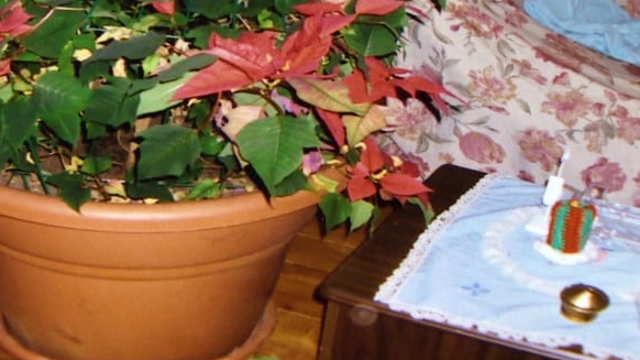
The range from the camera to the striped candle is 148 centimetres.
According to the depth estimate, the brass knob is 139 centimetres from the camera.
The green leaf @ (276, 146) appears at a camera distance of 142 centimetres.
